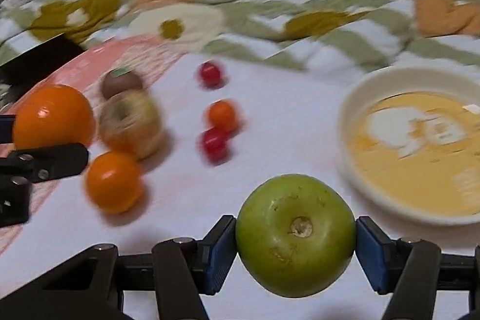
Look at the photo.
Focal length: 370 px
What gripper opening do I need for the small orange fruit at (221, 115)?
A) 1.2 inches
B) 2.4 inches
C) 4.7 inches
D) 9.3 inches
A)
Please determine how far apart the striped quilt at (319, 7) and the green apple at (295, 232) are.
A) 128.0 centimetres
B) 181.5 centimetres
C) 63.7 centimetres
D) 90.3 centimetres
D)
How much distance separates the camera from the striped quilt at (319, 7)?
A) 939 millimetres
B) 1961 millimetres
A)
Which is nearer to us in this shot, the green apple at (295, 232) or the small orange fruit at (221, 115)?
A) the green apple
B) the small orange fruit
A)
